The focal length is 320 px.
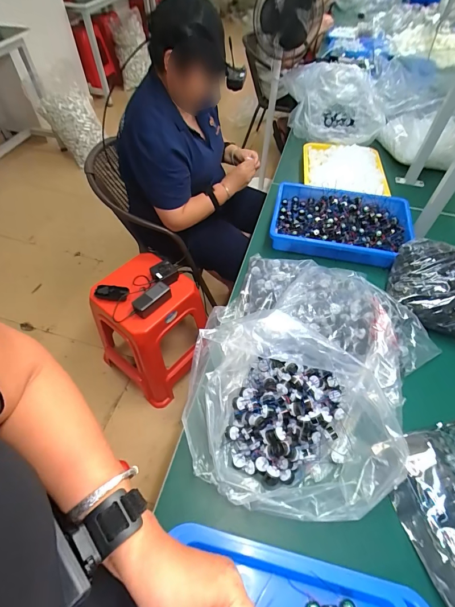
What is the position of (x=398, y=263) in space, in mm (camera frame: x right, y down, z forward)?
(417, -96, 771)

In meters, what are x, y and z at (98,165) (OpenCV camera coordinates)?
(-0.554, -0.588, 1.352)

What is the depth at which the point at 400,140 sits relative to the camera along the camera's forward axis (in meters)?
1.105

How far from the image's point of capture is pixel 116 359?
53.86 inches

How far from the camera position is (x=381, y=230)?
2.752 feet

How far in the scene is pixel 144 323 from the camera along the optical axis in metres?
1.058

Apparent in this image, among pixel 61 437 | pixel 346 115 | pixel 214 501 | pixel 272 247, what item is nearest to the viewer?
pixel 61 437

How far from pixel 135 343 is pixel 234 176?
677mm

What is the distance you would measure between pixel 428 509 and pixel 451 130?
117.4 cm

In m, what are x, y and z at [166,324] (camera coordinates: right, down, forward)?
(-0.213, 0.073, 1.110)

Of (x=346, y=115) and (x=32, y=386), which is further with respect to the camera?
(x=346, y=115)

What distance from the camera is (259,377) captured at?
61.4cm

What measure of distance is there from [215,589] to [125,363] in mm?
1170

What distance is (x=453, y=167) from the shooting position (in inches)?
29.15

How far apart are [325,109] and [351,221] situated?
806mm

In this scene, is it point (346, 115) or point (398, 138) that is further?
point (346, 115)

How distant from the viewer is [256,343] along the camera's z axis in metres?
0.509

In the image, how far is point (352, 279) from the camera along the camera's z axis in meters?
0.698

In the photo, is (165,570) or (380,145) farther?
(380,145)

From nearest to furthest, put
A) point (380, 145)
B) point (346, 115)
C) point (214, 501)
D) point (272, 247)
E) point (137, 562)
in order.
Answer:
1. point (137, 562)
2. point (214, 501)
3. point (272, 247)
4. point (380, 145)
5. point (346, 115)

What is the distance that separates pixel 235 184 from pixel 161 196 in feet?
0.854

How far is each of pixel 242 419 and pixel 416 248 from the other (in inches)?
22.48

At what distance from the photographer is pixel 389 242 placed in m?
0.819
